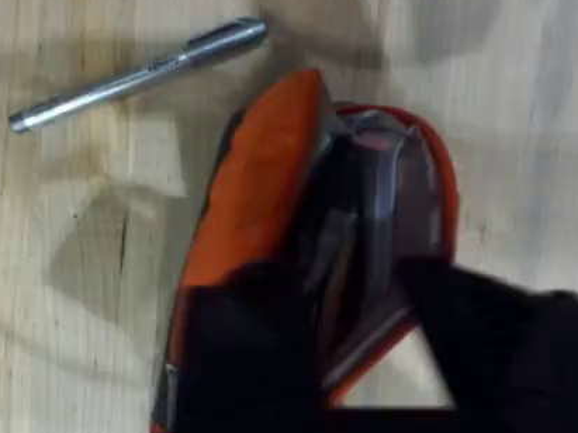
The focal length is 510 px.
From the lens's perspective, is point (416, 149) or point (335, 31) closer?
point (416, 149)

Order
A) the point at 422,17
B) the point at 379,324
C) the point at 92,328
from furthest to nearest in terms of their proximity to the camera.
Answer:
the point at 422,17, the point at 92,328, the point at 379,324

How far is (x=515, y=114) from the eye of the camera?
31.6cm

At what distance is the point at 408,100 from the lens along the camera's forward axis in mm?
301

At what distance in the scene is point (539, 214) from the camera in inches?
12.89

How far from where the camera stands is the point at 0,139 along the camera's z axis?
0.26 m

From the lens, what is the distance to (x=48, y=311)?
10.62 inches

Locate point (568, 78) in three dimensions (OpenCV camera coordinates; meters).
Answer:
(0.161, -0.080, 0.320)

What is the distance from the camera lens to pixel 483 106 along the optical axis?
311 millimetres

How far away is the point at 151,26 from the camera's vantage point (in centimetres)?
26.5

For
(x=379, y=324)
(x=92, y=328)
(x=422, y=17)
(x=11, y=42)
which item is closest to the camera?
(x=379, y=324)

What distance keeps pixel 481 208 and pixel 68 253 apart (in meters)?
0.24

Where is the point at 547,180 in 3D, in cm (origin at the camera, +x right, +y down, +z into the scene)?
(15.3, -2.1, 32.6)

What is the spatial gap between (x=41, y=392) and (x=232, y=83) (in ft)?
0.67

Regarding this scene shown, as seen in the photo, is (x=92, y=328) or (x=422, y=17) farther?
(x=422, y=17)

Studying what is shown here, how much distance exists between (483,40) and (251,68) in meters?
0.13

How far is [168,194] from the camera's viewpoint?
0.908ft

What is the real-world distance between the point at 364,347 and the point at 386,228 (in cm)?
5.1

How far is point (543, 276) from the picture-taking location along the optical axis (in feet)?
1.09

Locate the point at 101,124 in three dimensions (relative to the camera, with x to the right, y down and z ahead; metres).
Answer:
(-0.100, -0.049, 0.265)

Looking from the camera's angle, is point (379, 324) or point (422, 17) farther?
point (422, 17)

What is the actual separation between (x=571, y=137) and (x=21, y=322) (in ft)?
1.10

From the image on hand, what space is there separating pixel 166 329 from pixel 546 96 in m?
0.26
